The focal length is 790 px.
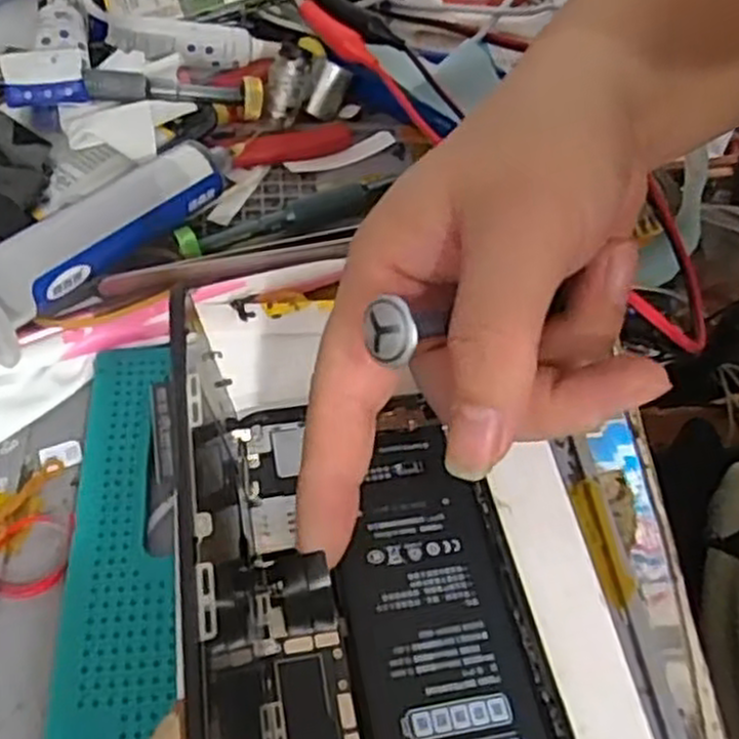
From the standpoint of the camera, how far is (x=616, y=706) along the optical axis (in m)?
0.214

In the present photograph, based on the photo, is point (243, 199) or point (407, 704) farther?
point (243, 199)

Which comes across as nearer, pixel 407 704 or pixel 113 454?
pixel 407 704

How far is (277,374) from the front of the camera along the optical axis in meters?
0.264

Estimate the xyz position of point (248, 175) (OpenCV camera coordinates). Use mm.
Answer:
(-52, -83, 331)

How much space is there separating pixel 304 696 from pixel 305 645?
0.042 feet

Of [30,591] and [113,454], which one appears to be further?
[113,454]

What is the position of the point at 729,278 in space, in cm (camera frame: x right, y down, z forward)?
(42.2, -10.8, 93.2)

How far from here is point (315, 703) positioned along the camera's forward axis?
0.198m

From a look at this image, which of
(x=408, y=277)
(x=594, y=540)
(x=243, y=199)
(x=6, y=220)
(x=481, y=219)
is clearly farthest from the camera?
(x=243, y=199)

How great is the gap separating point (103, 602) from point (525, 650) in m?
0.114

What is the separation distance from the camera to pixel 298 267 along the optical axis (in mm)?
293

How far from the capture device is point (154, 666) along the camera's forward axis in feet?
0.681

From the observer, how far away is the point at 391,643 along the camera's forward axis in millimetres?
209

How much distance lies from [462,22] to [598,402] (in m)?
0.291

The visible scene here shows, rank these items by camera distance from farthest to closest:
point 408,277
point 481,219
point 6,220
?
1. point 6,220
2. point 408,277
3. point 481,219

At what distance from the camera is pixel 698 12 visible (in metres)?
0.250

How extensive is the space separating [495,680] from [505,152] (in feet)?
0.443

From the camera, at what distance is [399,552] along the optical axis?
0.224 meters

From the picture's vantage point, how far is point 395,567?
0.728 ft

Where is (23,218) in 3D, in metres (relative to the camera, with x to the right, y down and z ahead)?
(-0.124, -0.054, 0.276)

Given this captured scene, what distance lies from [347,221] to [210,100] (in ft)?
0.256

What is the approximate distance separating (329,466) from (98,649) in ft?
0.252
